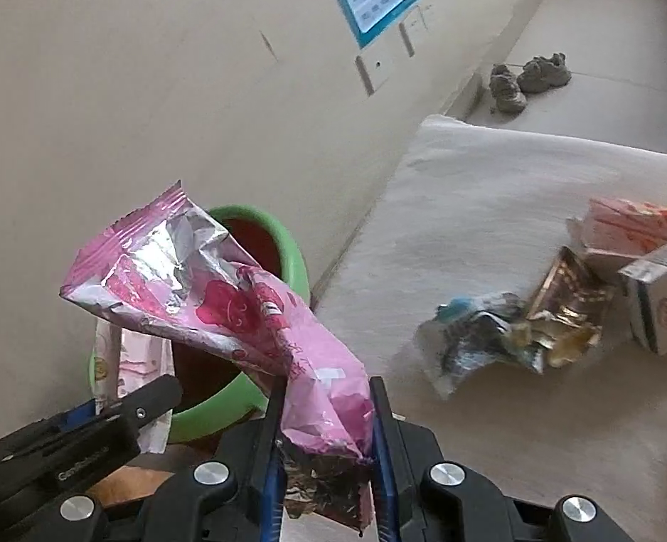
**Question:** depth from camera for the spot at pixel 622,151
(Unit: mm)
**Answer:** roughly 330 mm

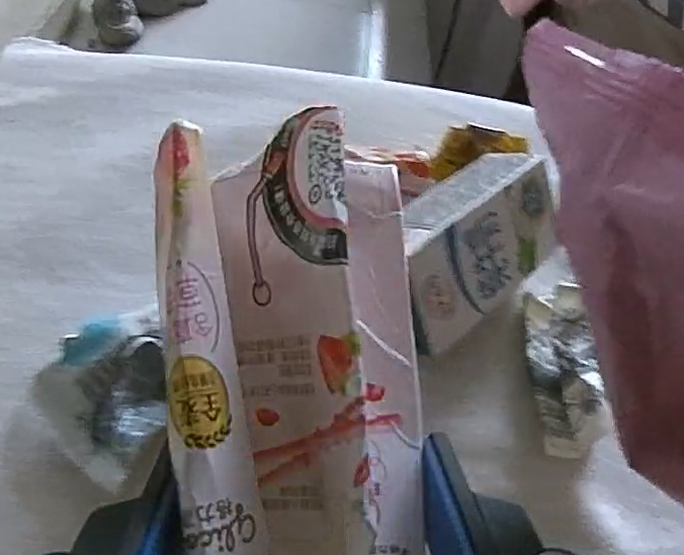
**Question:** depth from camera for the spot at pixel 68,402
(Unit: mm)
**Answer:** roughly 223 mm

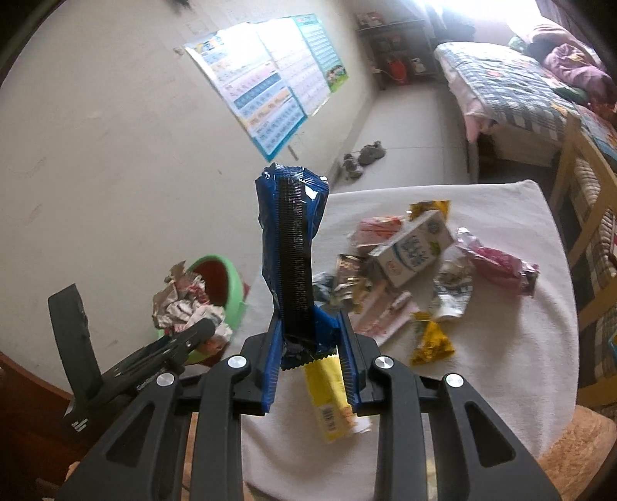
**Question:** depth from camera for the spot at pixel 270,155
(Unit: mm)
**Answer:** roughly 857 mm

